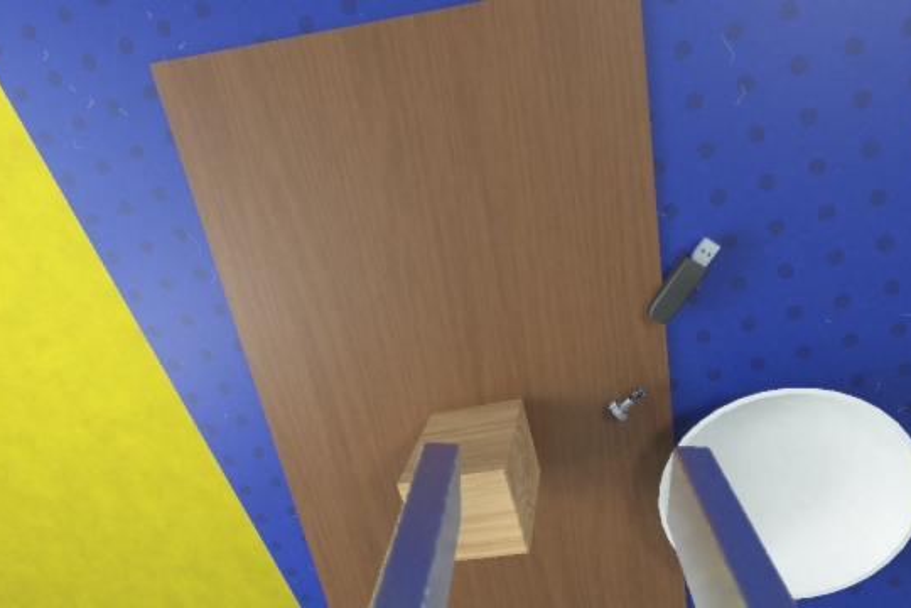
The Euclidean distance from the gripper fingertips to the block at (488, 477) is 13 cm.
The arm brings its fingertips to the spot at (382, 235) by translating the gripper 9 cm left, 3 cm up and 18 cm forward.
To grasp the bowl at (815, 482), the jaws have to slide right.
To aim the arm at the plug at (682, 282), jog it 7 cm right and 1 cm up.
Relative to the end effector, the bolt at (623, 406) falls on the right.
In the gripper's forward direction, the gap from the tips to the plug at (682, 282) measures 15 cm.
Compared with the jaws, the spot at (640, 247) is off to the right.
